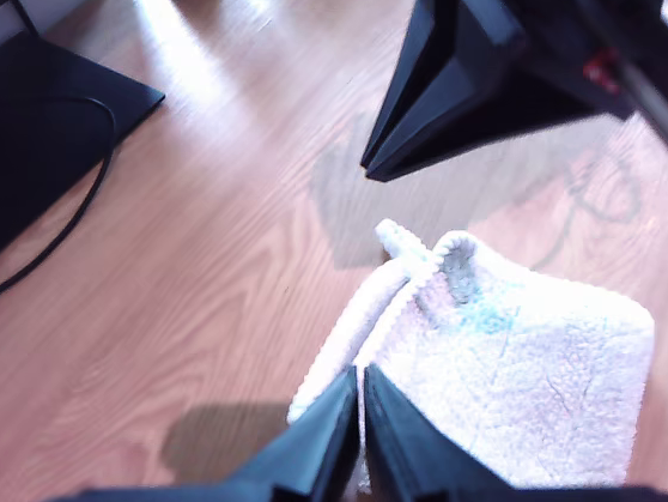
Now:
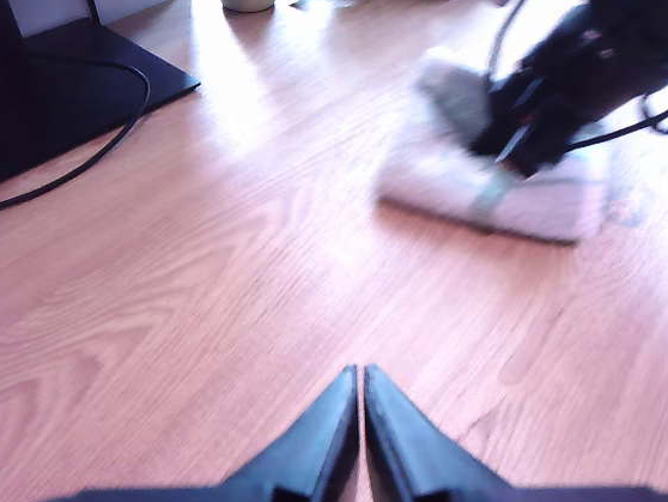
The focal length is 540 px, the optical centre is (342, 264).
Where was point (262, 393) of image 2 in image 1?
hidden
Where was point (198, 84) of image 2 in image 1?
[162, 97]
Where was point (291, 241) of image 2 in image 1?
[301, 274]
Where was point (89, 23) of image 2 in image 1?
[27, 40]
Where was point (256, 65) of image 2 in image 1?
[218, 57]
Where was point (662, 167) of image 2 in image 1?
hidden
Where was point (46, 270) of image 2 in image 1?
[65, 355]
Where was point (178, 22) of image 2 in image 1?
[122, 15]
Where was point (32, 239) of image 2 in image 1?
[42, 321]
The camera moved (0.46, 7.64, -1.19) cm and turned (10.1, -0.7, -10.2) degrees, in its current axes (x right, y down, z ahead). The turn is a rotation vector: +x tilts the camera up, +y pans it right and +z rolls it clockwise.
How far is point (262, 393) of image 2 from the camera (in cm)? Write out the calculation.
Same point in image 1: hidden, so can't triangulate
Depth by eye ≈ 27.2 cm
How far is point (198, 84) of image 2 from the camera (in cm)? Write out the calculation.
Same point in image 1: (162, 97)
Lens distortion: small
Without the rotation = (162, 97) rotated by (-10.1, 0.7, 10.2) degrees = (199, 170)
Shift in y = 170 - 84 = 86 px
Pixels from centre = 170 - 264 = -94 px
Depth = (focal length * move down - pixels from centre * move ahead) / shift = (540 * 7.64 - (-94) * (-1.19)) / 86 = (4125.6 - 111.86) / 86 = 4013.74 / 86 = 46.7 cm
